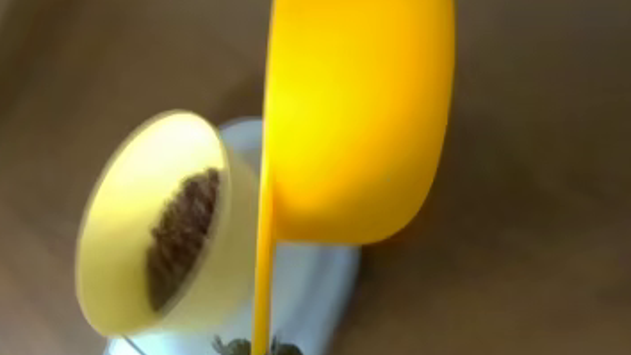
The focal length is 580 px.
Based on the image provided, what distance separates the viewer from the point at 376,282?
0.973 ft

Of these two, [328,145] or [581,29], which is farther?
[581,29]

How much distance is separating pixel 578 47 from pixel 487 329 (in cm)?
13.7

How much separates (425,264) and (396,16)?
0.197 metres

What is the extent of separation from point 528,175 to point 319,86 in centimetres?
19.5

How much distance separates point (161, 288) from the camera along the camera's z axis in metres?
0.325

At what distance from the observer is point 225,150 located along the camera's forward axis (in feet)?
0.891

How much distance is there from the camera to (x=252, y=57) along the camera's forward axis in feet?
1.431

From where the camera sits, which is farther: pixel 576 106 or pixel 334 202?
pixel 576 106

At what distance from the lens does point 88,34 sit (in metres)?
0.657

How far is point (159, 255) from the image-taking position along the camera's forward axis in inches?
13.19

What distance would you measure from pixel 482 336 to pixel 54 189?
0.457 m

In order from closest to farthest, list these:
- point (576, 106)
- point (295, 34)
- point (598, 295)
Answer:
point (295, 34) < point (598, 295) < point (576, 106)

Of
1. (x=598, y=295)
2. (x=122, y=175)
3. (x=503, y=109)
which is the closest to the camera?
(x=598, y=295)

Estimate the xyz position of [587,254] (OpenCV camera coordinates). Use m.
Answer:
(0.109, 0.031, 0.242)

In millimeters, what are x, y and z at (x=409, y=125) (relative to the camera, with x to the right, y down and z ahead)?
(16, -9, 104)

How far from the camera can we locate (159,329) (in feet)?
0.862

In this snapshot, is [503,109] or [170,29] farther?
[170,29]

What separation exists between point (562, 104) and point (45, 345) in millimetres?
424

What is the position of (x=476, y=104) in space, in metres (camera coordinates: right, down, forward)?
(0.081, -0.037, 0.299)

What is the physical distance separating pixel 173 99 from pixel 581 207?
34.0 centimetres

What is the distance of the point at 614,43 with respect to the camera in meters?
0.268

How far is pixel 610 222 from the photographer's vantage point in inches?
9.50
